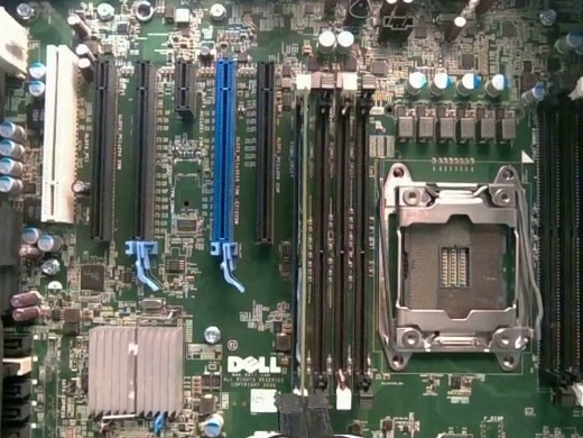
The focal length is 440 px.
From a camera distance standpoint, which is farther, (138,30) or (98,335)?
(138,30)

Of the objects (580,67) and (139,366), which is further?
(580,67)

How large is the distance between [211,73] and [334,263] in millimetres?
116

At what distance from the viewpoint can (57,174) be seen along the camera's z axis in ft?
0.69

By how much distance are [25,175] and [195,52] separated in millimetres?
109

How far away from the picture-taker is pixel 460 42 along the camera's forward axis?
0.23m

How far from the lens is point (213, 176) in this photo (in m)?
0.23

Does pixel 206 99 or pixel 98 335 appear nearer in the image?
pixel 98 335

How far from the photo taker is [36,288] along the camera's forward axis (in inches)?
8.66

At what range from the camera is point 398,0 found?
0.23 m

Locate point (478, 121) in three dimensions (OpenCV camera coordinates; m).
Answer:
(0.095, -0.049, 0.228)

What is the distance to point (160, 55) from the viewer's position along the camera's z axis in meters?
0.23

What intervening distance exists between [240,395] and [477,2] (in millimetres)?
236

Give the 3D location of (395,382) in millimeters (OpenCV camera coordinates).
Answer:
(52, 83, 220)

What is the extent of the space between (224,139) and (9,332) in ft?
0.48

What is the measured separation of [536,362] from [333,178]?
0.14 m

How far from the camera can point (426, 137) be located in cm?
22.5

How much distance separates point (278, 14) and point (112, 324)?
7.14 inches

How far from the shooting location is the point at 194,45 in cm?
23.1

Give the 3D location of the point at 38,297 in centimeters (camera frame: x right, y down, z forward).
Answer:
(-12.9, 4.0, 21.9)

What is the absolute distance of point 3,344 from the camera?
194 mm
